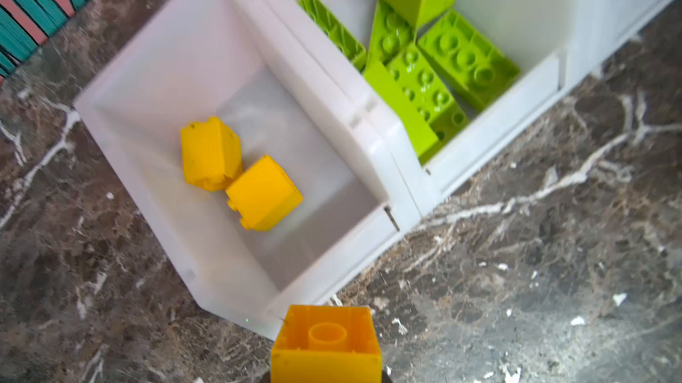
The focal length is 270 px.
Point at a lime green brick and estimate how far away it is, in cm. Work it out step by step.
Location: (393, 33)
Endpoints: (372, 30), (415, 37)
Size in the image = √((415 − 372)² + (37 − 30)²) = 44 px
True size ≈ 3.2 cm
Depth = focal length × true size / size in the image = 270 × 3.2 / 44 = 19.6 cm
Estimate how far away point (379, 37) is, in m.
0.201
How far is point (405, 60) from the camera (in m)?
0.180
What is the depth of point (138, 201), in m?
0.151
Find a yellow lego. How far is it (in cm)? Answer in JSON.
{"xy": [325, 356], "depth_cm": 7.3}
